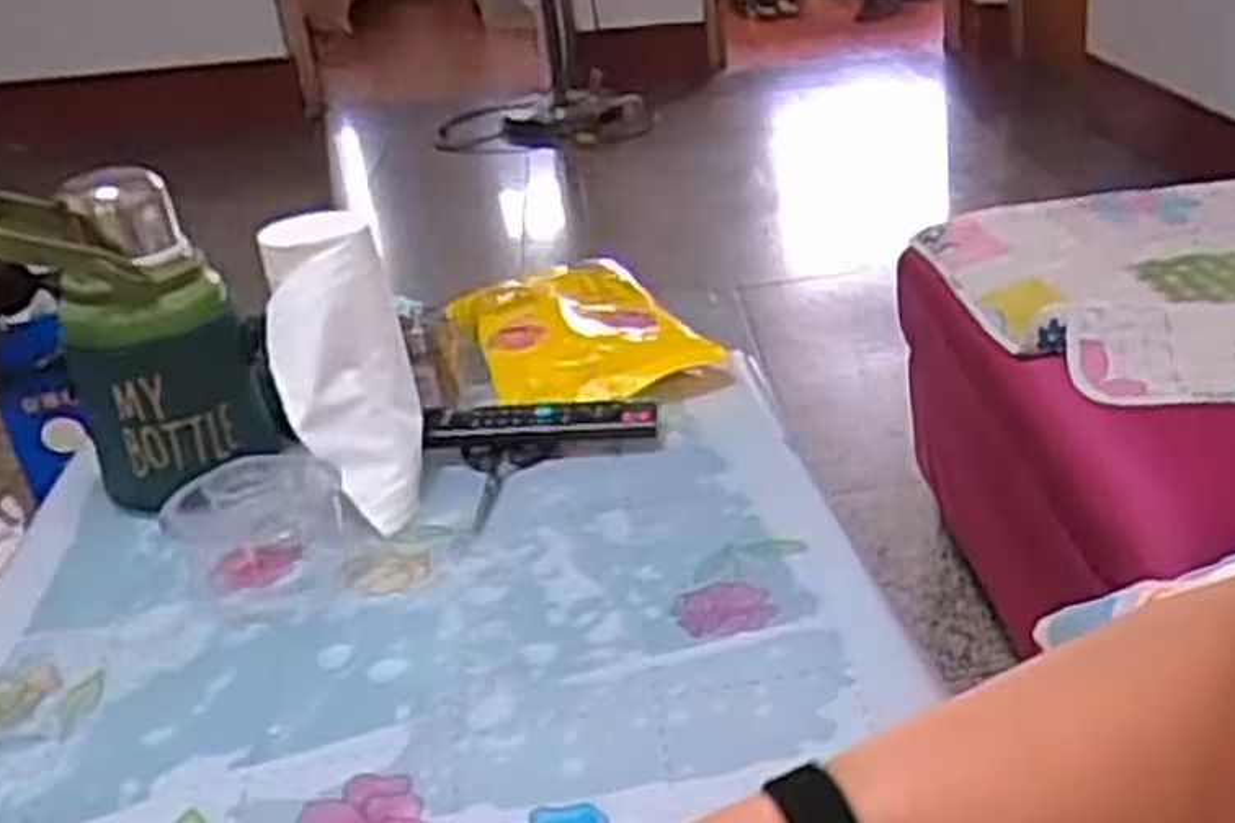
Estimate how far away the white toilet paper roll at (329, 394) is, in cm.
79.2
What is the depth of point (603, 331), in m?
0.950
